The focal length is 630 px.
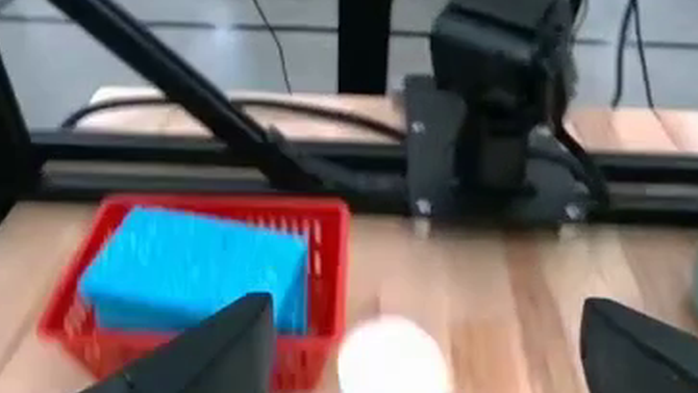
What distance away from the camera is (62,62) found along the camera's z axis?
2.558m

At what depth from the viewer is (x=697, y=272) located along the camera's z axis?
1.280 feet

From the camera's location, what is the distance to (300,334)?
13.54 inches

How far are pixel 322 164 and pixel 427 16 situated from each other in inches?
102.35

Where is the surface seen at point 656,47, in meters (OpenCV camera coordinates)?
(1.405, -0.678, 2.813)

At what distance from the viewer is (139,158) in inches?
19.99

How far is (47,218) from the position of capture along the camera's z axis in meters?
0.469

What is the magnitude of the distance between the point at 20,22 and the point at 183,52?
845mm

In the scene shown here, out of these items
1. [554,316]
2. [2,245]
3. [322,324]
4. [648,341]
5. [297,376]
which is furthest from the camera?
[2,245]

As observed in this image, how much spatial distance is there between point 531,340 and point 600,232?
5.00 inches

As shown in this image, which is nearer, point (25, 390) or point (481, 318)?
point (25, 390)

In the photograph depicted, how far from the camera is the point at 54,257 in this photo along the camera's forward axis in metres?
0.437

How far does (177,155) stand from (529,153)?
27.8 centimetres

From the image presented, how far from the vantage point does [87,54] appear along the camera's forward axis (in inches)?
102.60

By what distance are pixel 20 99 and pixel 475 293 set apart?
2337 millimetres

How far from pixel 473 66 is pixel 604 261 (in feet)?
0.558

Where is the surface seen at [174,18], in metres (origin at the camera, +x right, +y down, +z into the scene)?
(-0.790, -0.805, 2.884)

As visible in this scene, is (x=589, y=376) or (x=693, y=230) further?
(x=693, y=230)

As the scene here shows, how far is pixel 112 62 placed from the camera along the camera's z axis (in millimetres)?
2568

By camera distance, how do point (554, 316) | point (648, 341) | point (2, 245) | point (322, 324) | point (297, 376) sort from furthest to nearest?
point (2, 245) → point (554, 316) → point (322, 324) → point (297, 376) → point (648, 341)

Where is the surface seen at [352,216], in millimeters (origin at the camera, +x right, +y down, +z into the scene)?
(4, 16, 475)

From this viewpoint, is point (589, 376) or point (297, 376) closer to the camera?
point (589, 376)

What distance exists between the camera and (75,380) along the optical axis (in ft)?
1.167
